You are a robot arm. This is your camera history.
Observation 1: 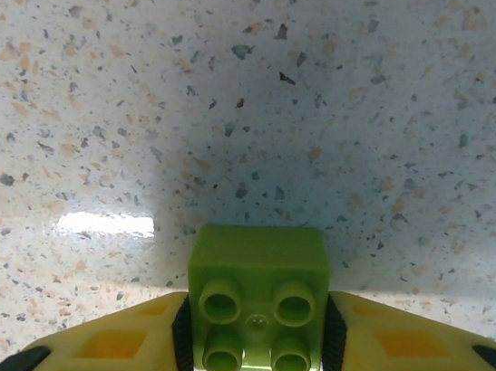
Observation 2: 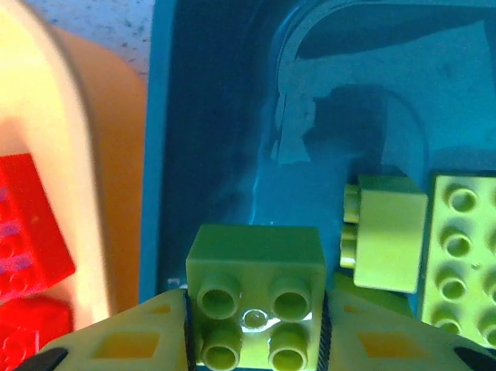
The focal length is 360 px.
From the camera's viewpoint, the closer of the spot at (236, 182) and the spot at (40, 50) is the spot at (40, 50).
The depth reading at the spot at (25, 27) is 8.8 centimeters.
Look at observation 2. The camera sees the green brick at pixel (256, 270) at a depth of 8.2 centimeters.
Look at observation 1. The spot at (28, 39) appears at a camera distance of 8.1 centimeters.
